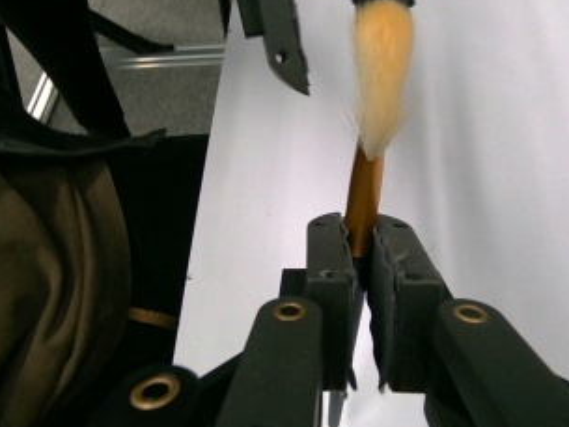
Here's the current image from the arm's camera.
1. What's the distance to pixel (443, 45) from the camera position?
0.29 meters.
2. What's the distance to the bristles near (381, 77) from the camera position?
0.08 meters.
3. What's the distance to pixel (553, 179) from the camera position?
0.22 meters.
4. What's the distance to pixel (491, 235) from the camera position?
0.21 meters.
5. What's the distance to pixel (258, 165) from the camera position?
0.26 meters.
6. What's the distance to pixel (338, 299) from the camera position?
0.08 meters.
